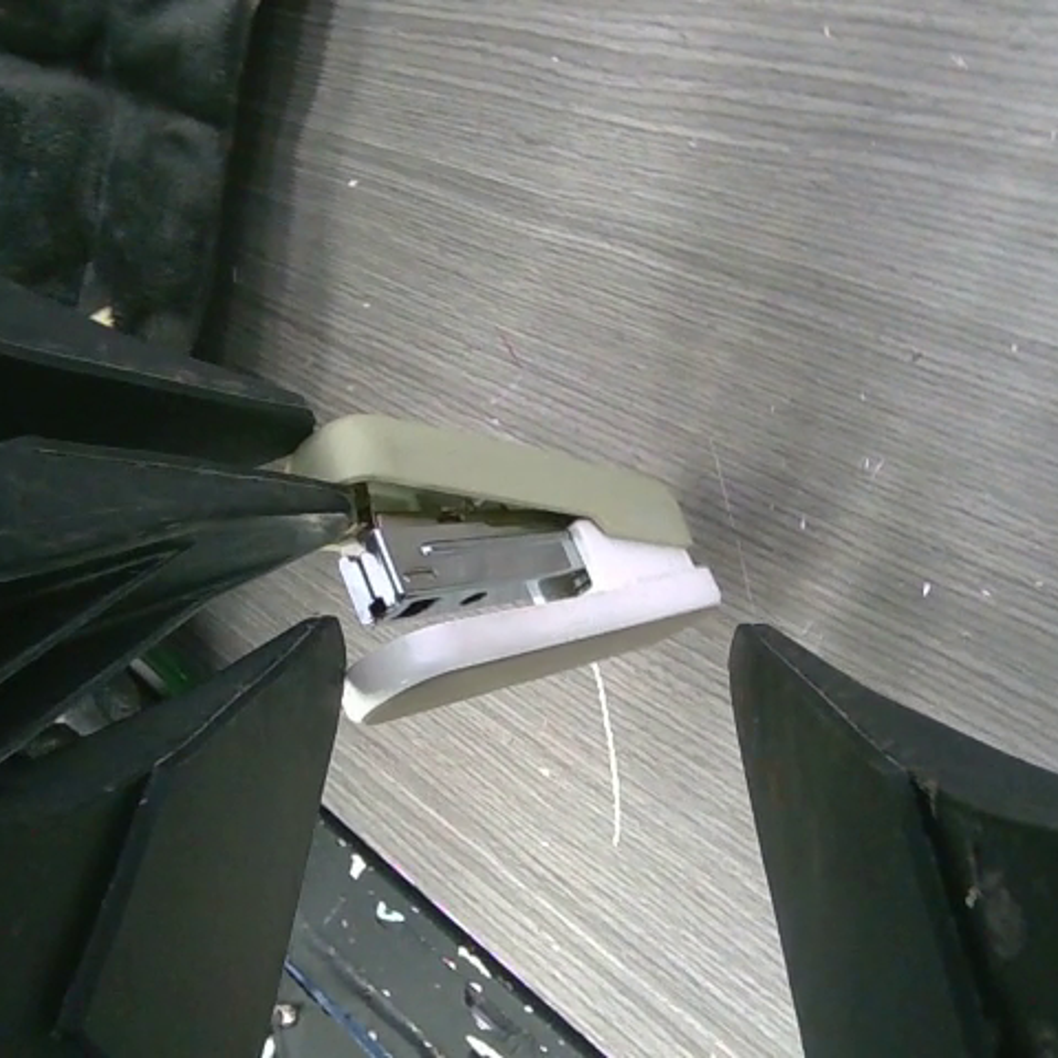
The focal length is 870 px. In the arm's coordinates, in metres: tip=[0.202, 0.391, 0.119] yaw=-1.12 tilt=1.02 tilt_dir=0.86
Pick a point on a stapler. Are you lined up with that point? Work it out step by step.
Stapler: pixel (543, 563)
Spot straight below the gripper: (647, 627)
Offset right in the picture ≈ -0.020 m
Offset up in the picture ≈ 0.014 m
Picture right, in the arm's axes = (cos(yaw), sin(yaw)) = (cos(-1.12), sin(-1.12)) = (0.436, -0.900)
Picture up, in the arm's axes = (-sin(yaw), cos(yaw)) = (0.900, 0.436)
Move = offset right × picture right + offset up × picture up = -0.020 × (0.436, -0.900) + 0.014 × (0.900, 0.436) = (0.004, 0.024) m
Target = tip + move = (0.202, 0.391) + (0.004, 0.024) = (0.206, 0.415) m
Length of the move = √(0.004² + 0.024²) = 0.024 m
Lined up (within 0.02 m)? 0.024 ≥ 0.02, so no
